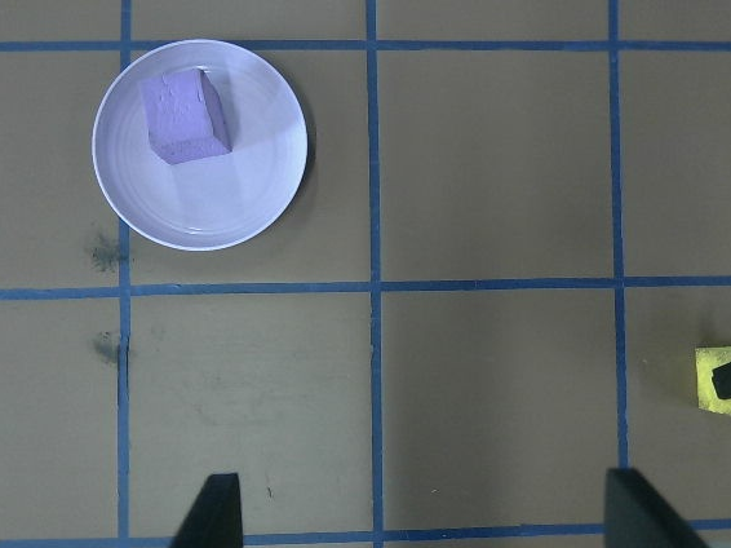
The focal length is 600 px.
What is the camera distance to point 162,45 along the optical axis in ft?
1.926

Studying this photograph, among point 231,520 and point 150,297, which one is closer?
point 231,520

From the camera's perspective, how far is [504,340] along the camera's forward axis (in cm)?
58.3

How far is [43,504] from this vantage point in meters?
0.571

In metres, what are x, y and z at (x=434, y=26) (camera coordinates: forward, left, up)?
(0.592, -0.069, 0.247)

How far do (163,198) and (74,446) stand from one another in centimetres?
25.0

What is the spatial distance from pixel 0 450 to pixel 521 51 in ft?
2.088

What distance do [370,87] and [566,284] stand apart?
0.275 m

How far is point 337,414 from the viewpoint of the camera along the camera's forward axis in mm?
578

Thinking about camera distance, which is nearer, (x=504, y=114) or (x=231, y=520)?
(x=231, y=520)

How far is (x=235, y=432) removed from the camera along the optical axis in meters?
0.576

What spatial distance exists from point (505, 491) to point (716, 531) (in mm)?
213

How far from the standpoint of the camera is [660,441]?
58.2 centimetres

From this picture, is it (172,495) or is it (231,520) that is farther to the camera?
(172,495)

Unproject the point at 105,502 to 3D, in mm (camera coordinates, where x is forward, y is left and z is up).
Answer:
(572, 246, -216)

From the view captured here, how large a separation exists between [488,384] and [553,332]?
8.1cm

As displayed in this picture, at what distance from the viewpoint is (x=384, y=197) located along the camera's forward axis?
58.6 centimetres

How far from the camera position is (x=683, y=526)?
116 millimetres

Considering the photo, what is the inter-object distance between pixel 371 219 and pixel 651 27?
1.135 feet

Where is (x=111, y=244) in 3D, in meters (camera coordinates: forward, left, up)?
(0.580, 0.245, 0.028)

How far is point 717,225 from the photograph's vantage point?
0.590 meters
